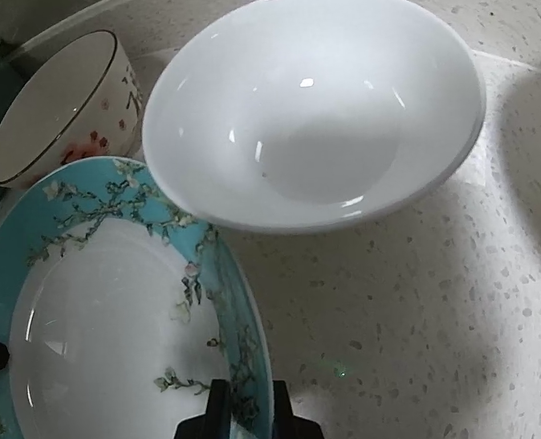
**Question:** How distant is pixel 348,263 from the plain white bowl located at 313,107?
**Answer:** It's about 7.5 cm.

